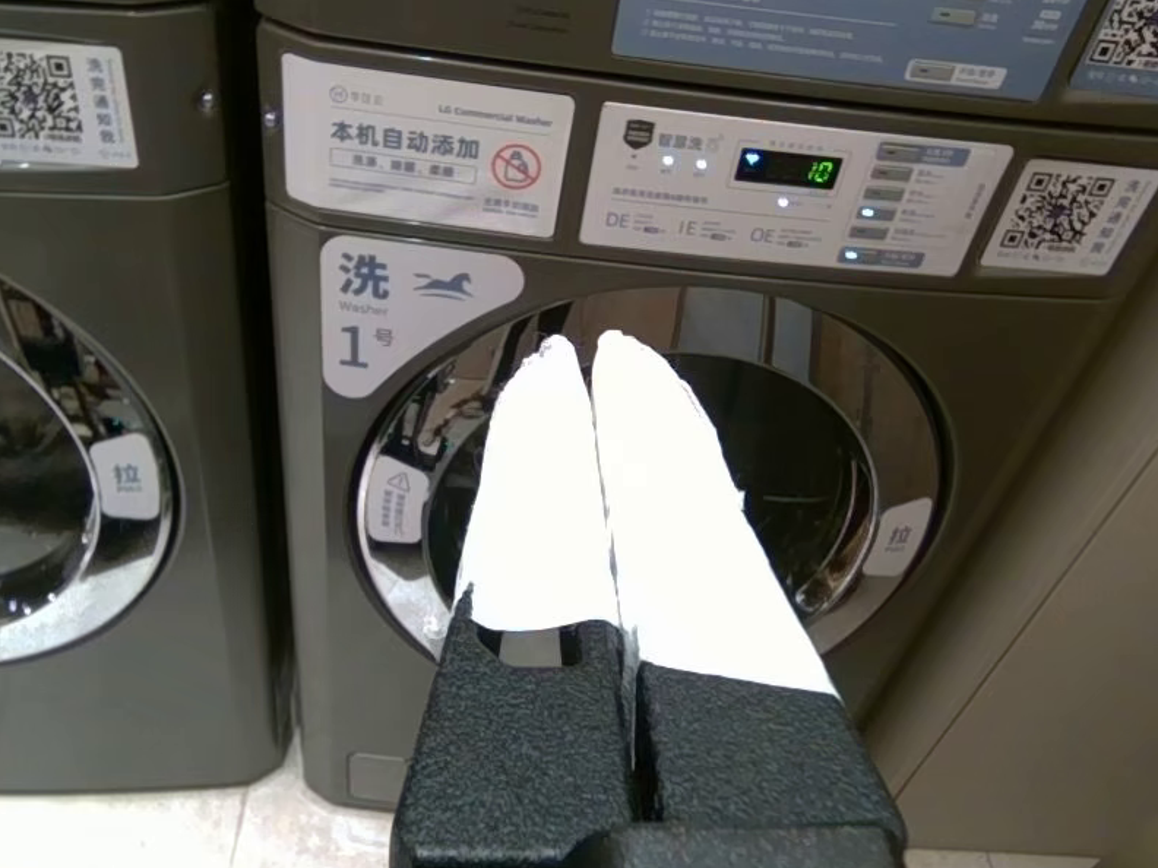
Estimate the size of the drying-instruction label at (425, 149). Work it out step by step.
True size ≈ 18.8 cm
Endpoints: (284, 128), (563, 170)
Size in the image = sqrt((563 - 284)^2 + (170 - 128)^2) = 282 px
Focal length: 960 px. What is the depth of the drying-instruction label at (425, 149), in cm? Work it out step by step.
Distance from the camera = focal length * true size / size in the image = 960 * 18.8 / 282 = 64.0 cm
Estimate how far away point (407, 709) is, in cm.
106.3
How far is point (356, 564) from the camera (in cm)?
90.8
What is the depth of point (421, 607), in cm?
93.7
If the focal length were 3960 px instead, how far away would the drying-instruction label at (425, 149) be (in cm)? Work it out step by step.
Distance from the camera = focal length * true size / size in the image = 3960 * 18.8 / 282 = 264.0 cm
